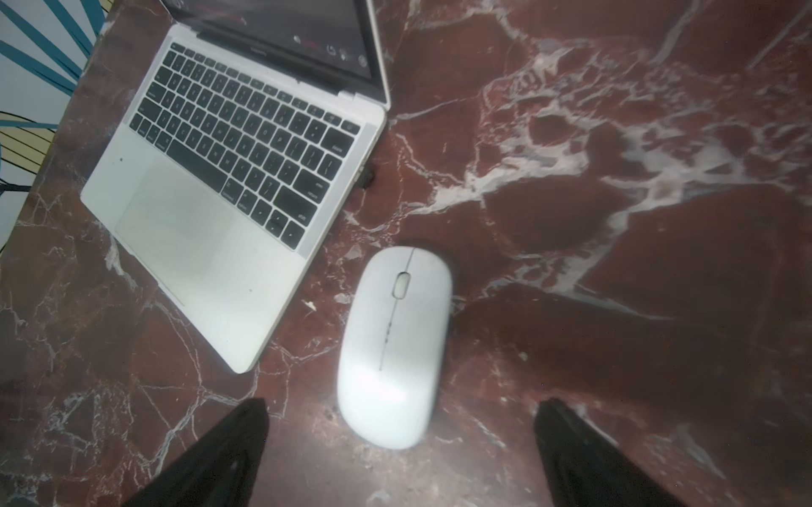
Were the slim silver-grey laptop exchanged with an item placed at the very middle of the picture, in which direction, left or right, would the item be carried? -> left
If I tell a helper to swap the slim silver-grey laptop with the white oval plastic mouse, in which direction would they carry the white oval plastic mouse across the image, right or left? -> left
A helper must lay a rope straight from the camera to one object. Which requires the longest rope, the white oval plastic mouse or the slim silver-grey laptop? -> the slim silver-grey laptop
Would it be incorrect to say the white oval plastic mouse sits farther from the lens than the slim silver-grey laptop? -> yes
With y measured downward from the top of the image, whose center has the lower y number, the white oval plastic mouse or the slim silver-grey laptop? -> the slim silver-grey laptop
